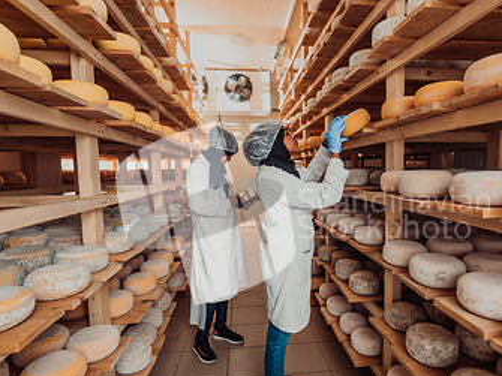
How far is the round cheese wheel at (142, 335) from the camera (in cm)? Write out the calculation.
Edge pixels: (125, 330), (156, 339)
Real size ≈ 24.7 cm
Size in the image = sqrt((156 - 125)^2 + (339 - 330)^2) = 32 px
Focal length ≈ 310 px
Distance = focal length * real size / size in the image = 310 * 24.7 / 32 = 239.3 cm
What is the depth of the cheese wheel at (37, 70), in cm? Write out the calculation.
Edge pixels: (20, 56), (52, 80)
Real size ≈ 16.3 cm
Size in the image = sqrt((52 - 20)^2 + (80 - 56)^2) = 40 px
Distance = focal length * real size / size in the image = 310 * 16.3 / 40 = 126.3 cm
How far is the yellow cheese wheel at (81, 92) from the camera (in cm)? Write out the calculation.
Edge pixels: (54, 81), (107, 104)
Real size ≈ 29.3 cm
Size in the image = sqrt((107 - 54)^2 + (104 - 81)^2) = 58 px
Distance = focal length * real size / size in the image = 310 * 29.3 / 58 = 156.6 cm
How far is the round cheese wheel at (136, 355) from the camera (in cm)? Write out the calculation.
Edge pixels: (143, 341), (123, 375)
Real size ≈ 26.3 cm
Size in the image = sqrt((143 - 123)^2 + (375 - 341)^2) = 39 px
Distance = focal length * real size / size in the image = 310 * 26.3 / 39 = 209.1 cm
